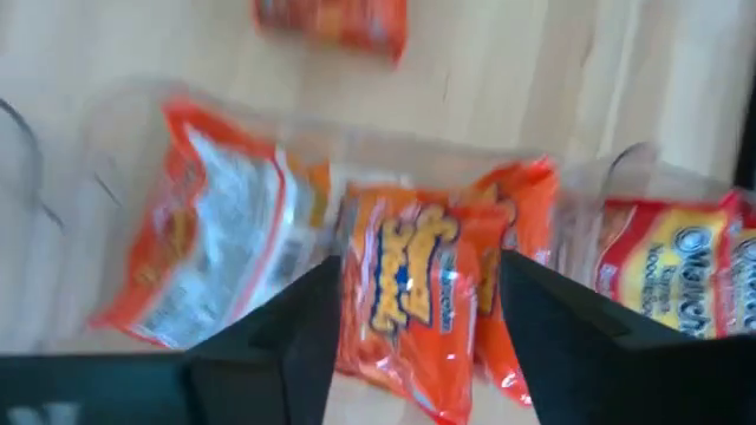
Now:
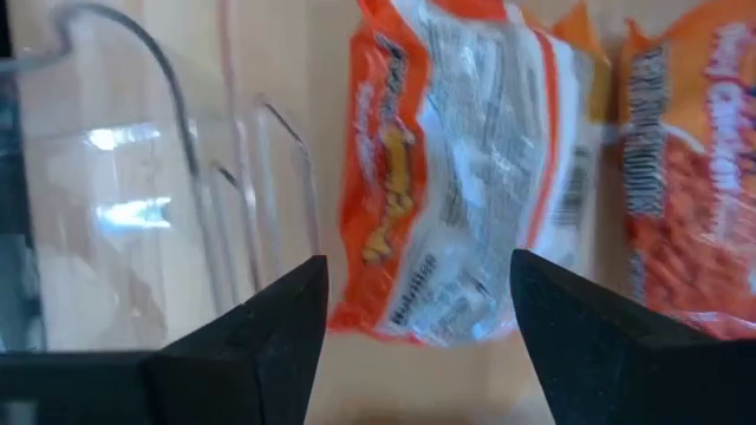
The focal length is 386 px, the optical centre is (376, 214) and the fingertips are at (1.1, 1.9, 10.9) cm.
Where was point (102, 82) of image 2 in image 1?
out of view
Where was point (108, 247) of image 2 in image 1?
out of view
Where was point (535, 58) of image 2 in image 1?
[269, 189]
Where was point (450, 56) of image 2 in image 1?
[216, 173]
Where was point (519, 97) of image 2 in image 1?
[254, 207]
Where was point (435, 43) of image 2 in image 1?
[212, 168]
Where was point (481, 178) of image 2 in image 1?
[221, 249]
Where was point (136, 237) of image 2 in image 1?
out of view
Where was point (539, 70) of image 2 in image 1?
[273, 194]
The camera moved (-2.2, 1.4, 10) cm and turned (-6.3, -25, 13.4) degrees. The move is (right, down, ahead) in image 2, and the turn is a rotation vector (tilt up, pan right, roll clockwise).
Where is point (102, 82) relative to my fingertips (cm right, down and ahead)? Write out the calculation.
Same point in image 1: out of view, so can't triangulate
Depth by eye ≈ 20.8 cm
Right of the camera ≈ -15.0 cm
Down from the camera ≈ -7.3 cm
From the fingertips = (right, down, depth) − fingertips = (-15.0, -7.3, 20.8) − (1.1, 1.9, 10.9) = (-16.1, -9.2, 9.9) cm
Would the fingertips close on that exact spot? no
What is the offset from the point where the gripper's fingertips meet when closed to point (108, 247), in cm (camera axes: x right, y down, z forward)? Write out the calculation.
Same point in image 1: out of view, so can't triangulate
Depth by eye ≈ 21.6 cm
Right of the camera ≈ -15.2 cm
Down from the camera ≈ 1.9 cm
From the fingertips = (right, down, depth) − fingertips = (-15.2, 1.9, 21.6) − (1.1, 1.9, 10.9) = (-16.3, 0.0, 10.7) cm
Would the fingertips close on that exact spot? no
